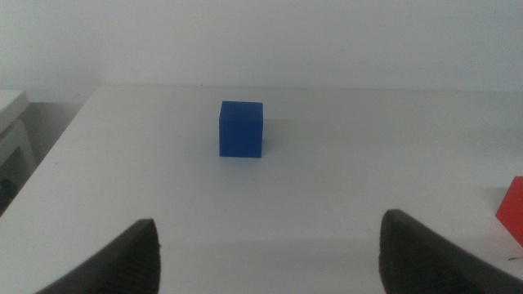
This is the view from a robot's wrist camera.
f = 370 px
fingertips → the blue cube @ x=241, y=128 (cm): 30
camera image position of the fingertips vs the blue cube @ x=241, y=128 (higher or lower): lower
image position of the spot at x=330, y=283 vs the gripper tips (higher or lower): lower
